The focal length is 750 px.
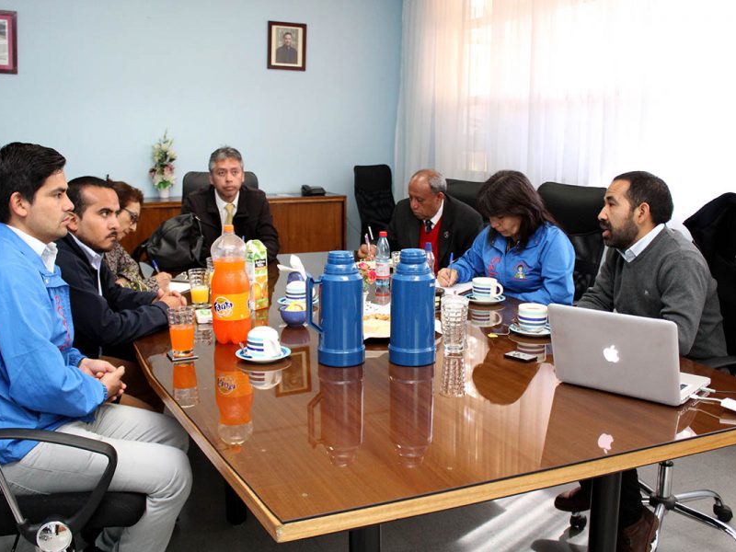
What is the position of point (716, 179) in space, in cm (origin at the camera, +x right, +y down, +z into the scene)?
(170, -47, 367)

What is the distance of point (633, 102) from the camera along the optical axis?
408 cm

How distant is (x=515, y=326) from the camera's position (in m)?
2.29

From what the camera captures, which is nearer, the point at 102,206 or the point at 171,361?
the point at 171,361

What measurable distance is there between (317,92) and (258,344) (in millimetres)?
4640

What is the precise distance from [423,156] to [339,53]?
1137mm

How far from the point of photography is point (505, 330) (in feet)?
7.53

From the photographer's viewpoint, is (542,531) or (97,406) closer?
(97,406)

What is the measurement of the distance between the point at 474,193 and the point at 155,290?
2.15 metres

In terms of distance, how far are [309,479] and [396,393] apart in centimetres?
46

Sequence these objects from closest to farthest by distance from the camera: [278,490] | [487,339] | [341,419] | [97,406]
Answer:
[278,490] → [341,419] → [97,406] → [487,339]

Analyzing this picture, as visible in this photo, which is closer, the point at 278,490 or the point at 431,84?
the point at 278,490

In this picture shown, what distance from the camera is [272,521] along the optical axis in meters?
1.16

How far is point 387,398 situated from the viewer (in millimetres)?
1675

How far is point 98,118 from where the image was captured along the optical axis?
5545 mm

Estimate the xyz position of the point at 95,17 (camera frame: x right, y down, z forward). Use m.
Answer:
(-1.99, -1.88, 5.44)

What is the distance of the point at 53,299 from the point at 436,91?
14.6ft

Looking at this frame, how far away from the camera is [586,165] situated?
4.44 m

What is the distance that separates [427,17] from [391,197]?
1.48 metres

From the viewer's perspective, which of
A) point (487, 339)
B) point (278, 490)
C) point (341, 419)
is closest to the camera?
point (278, 490)

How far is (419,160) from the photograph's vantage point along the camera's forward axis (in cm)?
625

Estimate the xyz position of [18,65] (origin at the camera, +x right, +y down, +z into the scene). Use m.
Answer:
(-2.47, -1.49, 5.27)

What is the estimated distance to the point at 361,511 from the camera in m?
1.19
